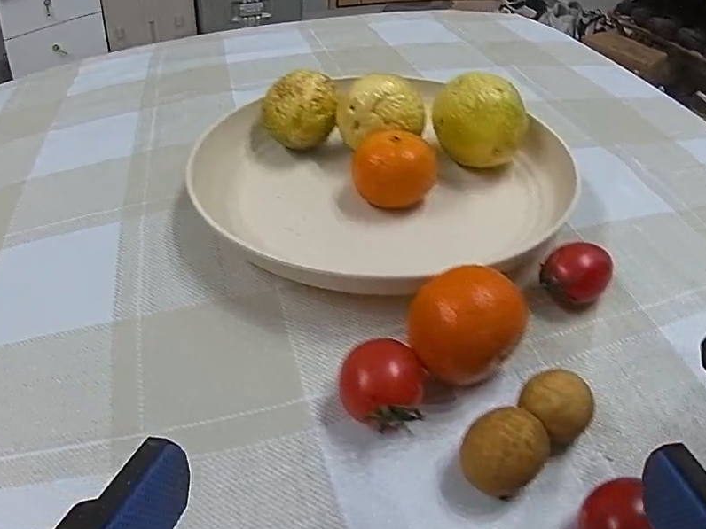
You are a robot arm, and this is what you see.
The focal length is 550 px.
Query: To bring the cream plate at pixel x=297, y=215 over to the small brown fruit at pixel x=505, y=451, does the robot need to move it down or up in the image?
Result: down
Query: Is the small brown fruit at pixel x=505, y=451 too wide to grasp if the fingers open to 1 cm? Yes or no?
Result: yes
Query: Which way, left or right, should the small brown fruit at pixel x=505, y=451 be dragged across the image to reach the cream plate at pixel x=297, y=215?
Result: left
